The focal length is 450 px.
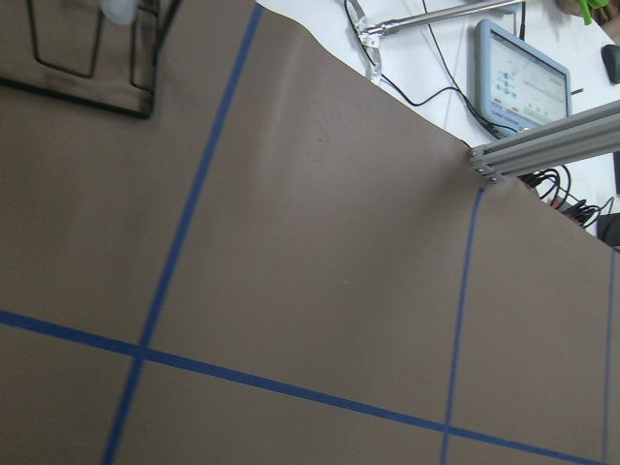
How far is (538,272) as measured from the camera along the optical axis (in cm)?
73.7

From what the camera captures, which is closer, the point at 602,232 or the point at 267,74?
the point at 267,74

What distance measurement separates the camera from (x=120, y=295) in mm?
406

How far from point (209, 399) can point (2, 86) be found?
0.33 m

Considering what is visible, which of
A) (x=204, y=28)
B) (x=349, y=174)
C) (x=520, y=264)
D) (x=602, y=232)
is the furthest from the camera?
(x=602, y=232)

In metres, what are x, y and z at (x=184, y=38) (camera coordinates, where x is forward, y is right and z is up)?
(0.465, -0.130, 0.203)

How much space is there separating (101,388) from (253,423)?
0.497 ft

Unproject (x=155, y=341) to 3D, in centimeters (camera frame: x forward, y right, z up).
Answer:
(41.6, -14.3, -9.9)

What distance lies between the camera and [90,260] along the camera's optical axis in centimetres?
39.6

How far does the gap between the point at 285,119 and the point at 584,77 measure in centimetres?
96.3

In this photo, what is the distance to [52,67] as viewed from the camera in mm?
396

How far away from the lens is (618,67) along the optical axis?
46.17 inches

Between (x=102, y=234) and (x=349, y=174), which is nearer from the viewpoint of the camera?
(x=102, y=234)

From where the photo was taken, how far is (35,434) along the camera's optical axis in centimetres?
36.0

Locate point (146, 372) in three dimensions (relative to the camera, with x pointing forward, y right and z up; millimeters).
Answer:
(409, -149, -126)

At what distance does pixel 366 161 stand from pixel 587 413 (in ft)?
1.95

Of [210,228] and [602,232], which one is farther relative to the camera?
[602,232]

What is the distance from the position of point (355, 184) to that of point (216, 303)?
22.7 cm

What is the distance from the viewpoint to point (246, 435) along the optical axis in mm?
450

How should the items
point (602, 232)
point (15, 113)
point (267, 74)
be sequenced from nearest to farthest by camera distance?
point (15, 113) → point (267, 74) → point (602, 232)

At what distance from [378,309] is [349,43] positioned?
1.407 ft

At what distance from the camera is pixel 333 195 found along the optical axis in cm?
54.1

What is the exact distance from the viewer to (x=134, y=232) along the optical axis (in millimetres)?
418
